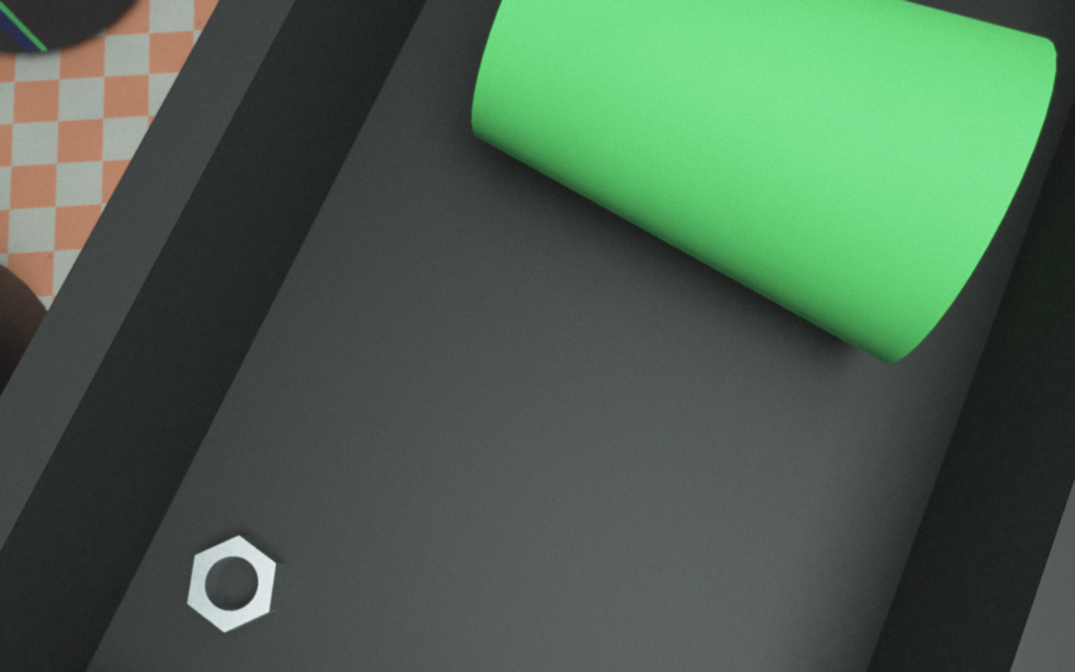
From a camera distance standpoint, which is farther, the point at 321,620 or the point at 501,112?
the point at 321,620

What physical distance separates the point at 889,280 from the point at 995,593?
2.52 inches

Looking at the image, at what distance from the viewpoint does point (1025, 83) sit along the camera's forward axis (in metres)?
0.20

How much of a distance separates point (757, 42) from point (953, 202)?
0.162ft

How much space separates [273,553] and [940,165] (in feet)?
0.58

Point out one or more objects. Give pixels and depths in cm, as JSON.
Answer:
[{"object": "nut", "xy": [209, 574], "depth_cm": 24.9}]

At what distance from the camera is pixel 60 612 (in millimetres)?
224

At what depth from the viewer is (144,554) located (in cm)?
25.7

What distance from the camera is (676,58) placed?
210 mm

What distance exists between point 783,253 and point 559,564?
95mm

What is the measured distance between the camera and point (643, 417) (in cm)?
26.5

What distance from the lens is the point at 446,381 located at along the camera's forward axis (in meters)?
0.27

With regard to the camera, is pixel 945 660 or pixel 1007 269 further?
pixel 1007 269

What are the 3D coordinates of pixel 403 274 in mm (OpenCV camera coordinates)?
(-35, -16, 272)

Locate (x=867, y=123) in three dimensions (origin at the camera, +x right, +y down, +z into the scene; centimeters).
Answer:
(6.4, -4.1, 20.2)

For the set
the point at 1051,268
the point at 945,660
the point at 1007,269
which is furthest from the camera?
the point at 1007,269

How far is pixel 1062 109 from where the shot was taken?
0.28 metres

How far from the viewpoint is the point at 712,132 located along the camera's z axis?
210 millimetres
